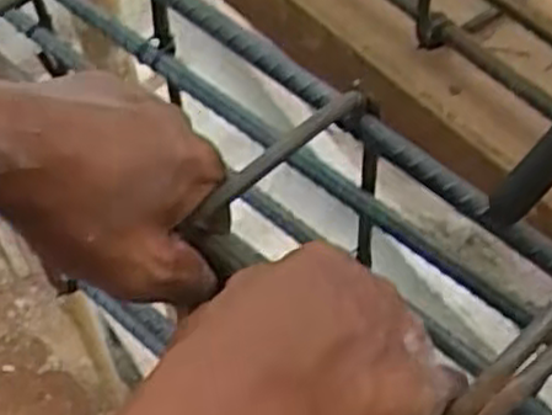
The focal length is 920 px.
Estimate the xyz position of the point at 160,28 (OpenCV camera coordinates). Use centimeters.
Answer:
(-6.1, -9.5, 48.9)

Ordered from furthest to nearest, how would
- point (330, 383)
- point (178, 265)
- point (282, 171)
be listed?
point (282, 171) → point (178, 265) → point (330, 383)

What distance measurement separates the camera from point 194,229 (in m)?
0.355

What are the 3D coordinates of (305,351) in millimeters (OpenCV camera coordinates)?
(9, 43, 274)

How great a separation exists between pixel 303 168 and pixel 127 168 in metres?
0.135

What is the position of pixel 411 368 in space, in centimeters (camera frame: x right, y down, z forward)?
(4.4, 5.2, 29.9)

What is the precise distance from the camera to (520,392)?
0.307 metres

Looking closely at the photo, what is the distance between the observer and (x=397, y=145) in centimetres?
37.9

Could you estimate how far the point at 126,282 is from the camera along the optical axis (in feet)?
1.100

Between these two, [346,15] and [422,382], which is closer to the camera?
[422,382]

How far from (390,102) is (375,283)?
247mm

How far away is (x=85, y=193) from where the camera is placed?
0.319m

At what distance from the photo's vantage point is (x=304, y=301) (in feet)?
0.974

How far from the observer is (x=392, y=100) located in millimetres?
547

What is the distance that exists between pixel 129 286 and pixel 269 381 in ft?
0.327

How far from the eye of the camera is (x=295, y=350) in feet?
0.888

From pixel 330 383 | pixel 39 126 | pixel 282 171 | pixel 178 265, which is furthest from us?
pixel 282 171

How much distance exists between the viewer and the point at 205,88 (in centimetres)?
48.8

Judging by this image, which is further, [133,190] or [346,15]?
[346,15]

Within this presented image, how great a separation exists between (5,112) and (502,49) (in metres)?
0.359

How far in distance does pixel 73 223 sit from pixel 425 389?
13.3cm

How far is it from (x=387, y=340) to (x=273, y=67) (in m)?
0.153
